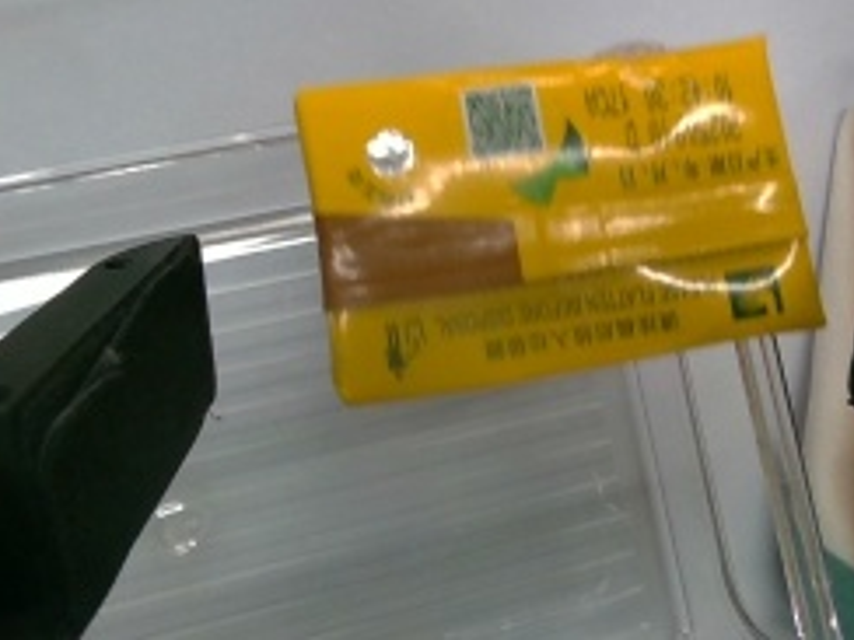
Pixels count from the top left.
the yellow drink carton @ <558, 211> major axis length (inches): 2.8
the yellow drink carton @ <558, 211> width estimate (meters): 0.045
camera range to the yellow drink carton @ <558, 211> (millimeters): 111
